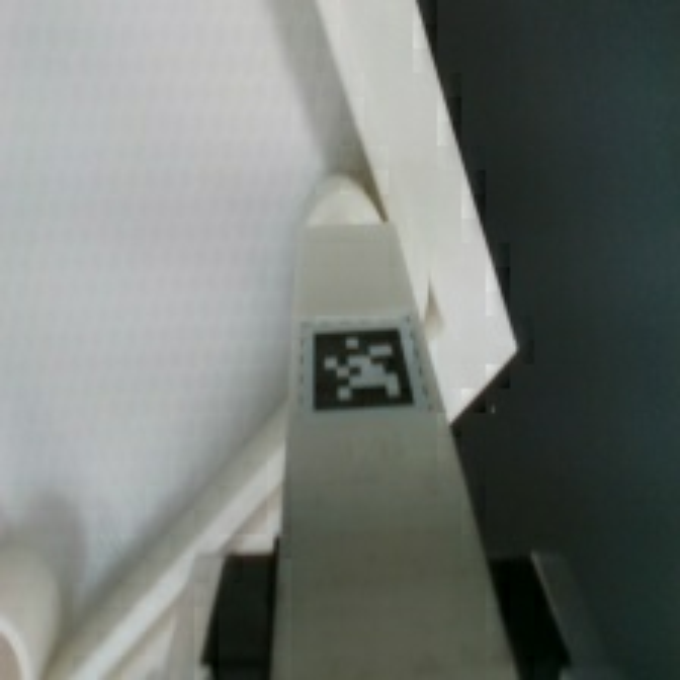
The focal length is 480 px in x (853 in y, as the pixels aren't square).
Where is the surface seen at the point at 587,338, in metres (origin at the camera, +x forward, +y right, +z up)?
(0.208, 0.105, -0.001)

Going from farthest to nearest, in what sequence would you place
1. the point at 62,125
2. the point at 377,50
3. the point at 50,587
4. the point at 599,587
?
the point at 599,587 > the point at 50,587 > the point at 62,125 > the point at 377,50

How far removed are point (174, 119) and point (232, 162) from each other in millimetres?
22

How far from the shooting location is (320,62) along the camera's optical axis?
179mm

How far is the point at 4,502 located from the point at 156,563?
0.06 m

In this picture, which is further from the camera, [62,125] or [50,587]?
[50,587]

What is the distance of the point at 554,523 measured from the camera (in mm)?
222

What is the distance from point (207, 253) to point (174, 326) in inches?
0.86

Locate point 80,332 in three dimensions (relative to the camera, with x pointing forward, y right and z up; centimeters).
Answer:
(18.9, -10.4, 0.0)

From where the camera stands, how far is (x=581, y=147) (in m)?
0.19

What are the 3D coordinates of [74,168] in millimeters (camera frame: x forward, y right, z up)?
(179, -101, 35)

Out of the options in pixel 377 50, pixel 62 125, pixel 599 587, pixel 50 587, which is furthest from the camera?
pixel 599 587

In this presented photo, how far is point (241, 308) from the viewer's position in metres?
0.19

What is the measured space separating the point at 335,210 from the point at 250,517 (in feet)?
0.24

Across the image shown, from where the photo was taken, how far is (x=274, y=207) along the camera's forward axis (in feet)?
0.61

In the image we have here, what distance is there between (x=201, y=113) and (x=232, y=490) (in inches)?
3.27

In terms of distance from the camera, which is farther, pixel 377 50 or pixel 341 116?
pixel 341 116

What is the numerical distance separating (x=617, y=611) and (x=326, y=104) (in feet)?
0.63

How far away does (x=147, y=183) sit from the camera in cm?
18.2

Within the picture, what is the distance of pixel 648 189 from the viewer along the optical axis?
0.20 m

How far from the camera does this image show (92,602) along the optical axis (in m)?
0.21

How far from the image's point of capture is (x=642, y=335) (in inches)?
8.24

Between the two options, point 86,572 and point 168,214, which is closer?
point 168,214
